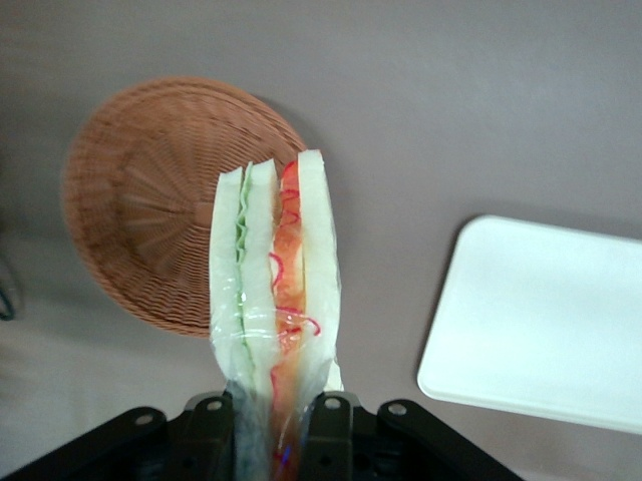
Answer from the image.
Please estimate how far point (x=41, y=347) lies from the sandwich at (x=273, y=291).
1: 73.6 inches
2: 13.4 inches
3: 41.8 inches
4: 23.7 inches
4

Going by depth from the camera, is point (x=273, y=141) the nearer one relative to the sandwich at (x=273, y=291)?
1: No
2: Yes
1

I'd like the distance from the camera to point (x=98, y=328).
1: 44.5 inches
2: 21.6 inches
2

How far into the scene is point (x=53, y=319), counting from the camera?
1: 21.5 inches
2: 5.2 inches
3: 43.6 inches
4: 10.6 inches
1

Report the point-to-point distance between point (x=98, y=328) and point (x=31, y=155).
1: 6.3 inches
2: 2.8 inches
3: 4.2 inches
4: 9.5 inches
4

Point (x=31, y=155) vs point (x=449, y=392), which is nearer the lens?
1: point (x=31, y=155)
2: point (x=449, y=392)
1

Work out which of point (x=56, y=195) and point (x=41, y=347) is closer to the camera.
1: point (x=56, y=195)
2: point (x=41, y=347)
1

